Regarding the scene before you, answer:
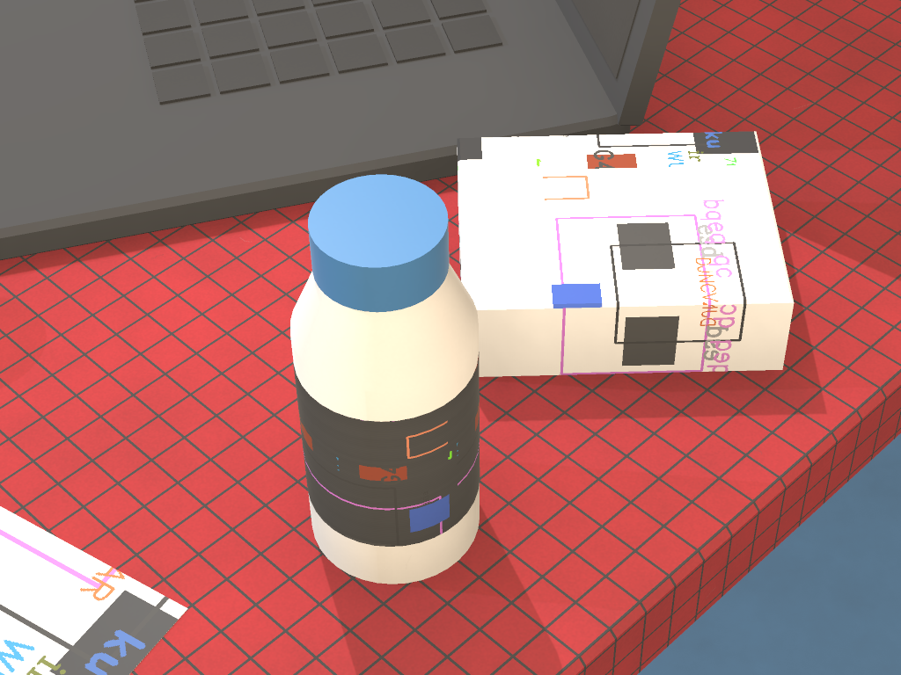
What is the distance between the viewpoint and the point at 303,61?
0.564 m

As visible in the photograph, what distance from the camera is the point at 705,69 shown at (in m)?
0.579

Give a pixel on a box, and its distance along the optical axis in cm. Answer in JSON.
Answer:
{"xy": [622, 254], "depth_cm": 47.8}

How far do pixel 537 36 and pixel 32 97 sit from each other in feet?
0.531

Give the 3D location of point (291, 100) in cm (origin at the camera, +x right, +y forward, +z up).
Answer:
(-4.9, 55.2, 7.4)

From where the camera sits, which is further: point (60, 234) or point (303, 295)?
point (60, 234)

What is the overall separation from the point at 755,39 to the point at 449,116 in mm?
116

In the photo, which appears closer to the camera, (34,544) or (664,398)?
(34,544)

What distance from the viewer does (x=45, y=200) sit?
520 millimetres

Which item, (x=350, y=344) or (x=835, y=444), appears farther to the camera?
(x=835, y=444)

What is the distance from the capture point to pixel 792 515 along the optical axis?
0.473 m

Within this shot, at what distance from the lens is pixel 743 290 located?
467 millimetres

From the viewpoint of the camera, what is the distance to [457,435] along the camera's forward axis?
0.407m

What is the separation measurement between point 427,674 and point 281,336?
0.120 metres

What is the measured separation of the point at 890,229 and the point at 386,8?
18.0 centimetres

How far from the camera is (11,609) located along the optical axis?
0.431 m

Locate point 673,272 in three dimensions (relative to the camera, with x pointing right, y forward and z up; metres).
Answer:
(0.059, 0.472, 0.017)

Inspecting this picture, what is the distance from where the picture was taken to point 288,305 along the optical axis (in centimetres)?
50.5
